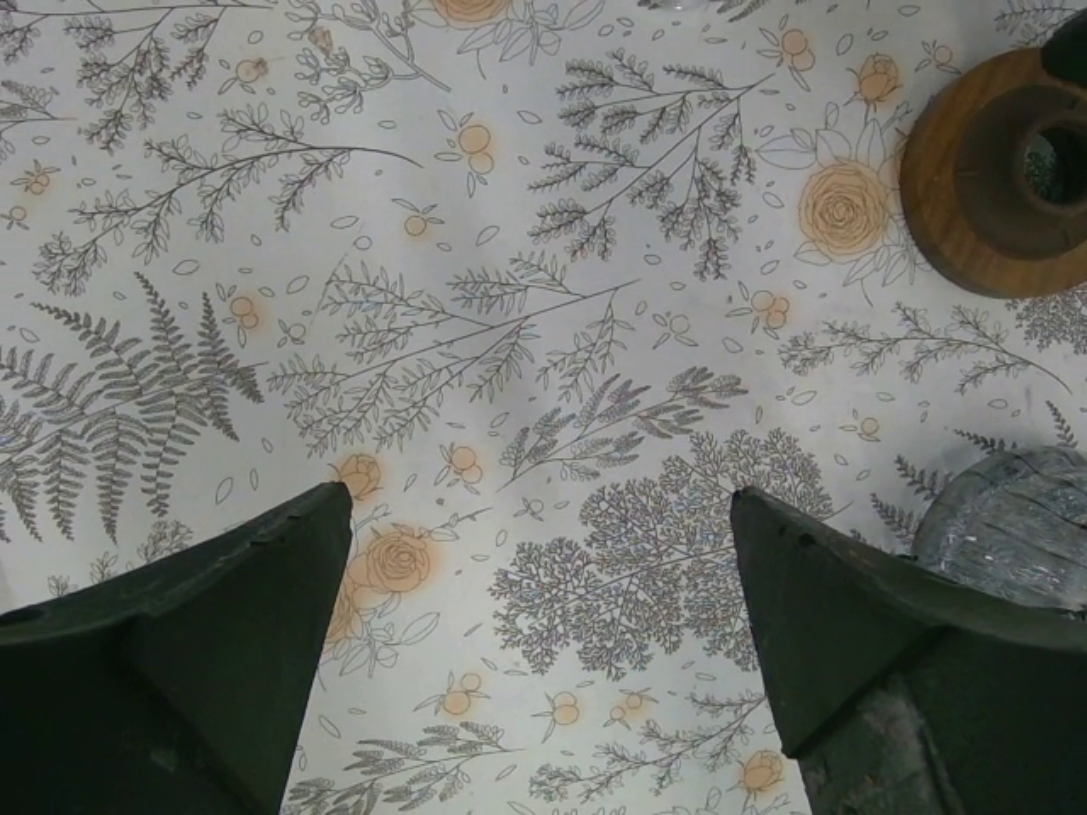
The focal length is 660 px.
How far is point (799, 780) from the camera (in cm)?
10.9
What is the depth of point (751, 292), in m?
0.279
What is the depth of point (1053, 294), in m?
0.285
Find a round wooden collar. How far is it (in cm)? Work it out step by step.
Pixel: (997, 238)
Opposite edges: (993, 60), (993, 296)
Span in the image = 296 - 60 = 236 px
True span ≈ 9.4 cm
Depth = focal length × true span / span in the image = 660 × 9.4 / 236 = 26.3 cm
